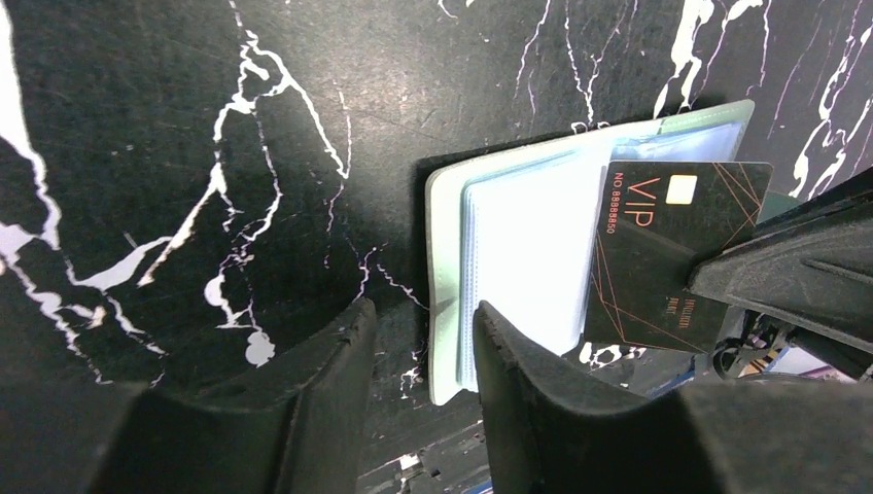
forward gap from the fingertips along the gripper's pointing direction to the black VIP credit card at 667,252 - 0.03 metres.
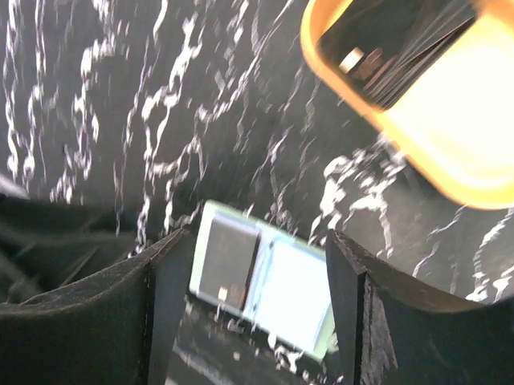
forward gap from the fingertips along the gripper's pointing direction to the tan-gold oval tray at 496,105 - 0.11 metres.
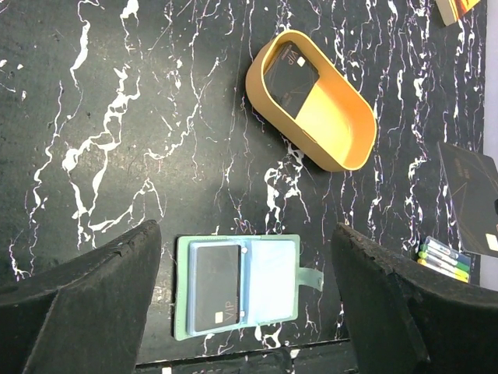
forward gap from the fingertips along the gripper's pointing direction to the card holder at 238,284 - 0.07 metres.
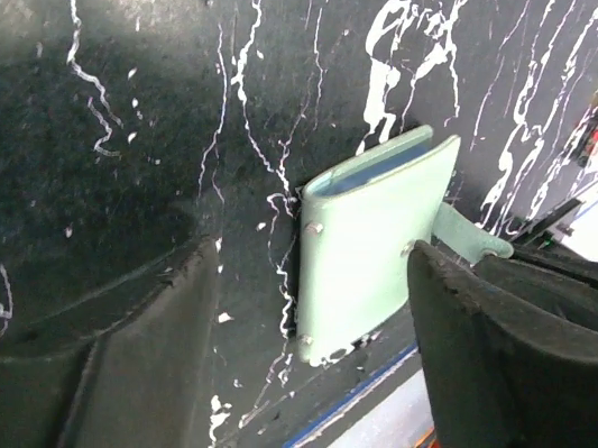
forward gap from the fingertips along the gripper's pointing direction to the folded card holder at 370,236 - 0.04 metres.
